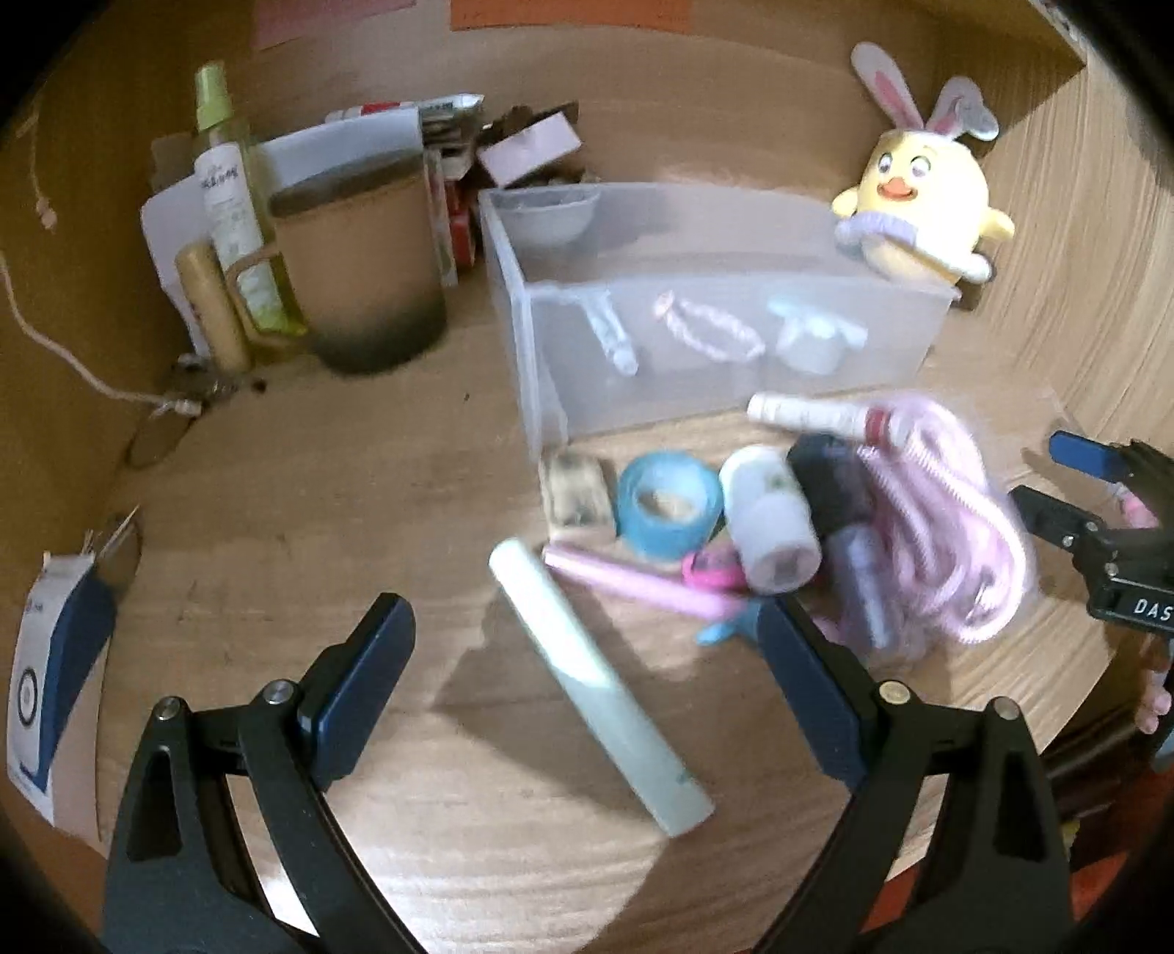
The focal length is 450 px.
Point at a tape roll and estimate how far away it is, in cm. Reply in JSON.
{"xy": [666, 494], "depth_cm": 18.1}
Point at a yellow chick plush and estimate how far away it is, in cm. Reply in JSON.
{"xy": [919, 210], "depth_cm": 27.2}
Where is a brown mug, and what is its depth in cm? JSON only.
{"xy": [352, 230], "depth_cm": 17.0}
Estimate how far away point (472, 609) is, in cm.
14.8
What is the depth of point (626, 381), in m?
0.179
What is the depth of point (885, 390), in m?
0.233
